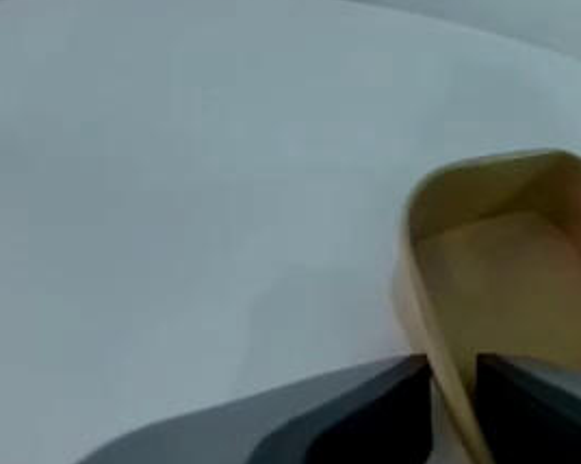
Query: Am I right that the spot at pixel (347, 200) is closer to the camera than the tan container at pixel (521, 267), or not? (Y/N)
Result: N
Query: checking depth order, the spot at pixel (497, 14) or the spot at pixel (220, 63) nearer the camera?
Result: the spot at pixel (220, 63)
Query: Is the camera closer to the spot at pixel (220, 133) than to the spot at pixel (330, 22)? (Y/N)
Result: Y
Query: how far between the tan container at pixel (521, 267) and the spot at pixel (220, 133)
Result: 16.5 centimeters
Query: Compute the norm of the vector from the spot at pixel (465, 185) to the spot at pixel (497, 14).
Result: 47.6 centimeters
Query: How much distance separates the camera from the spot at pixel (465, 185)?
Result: 11.5 centimeters
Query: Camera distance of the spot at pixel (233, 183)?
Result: 16.2 centimeters
